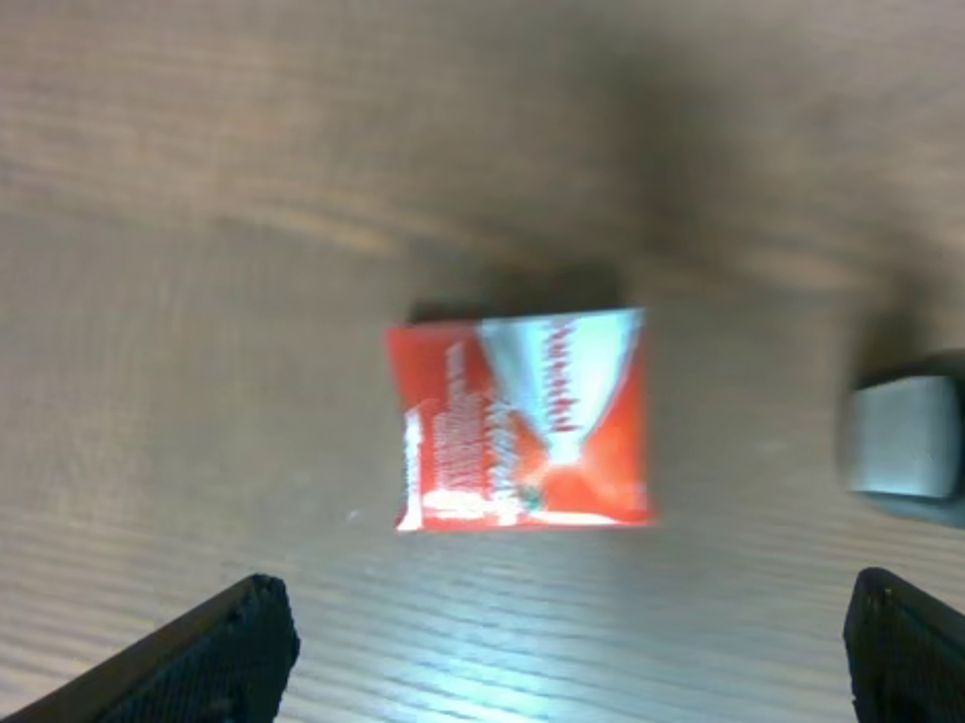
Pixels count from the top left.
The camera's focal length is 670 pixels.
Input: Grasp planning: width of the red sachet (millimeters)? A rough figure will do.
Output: 78
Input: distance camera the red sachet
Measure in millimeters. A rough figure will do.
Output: 215
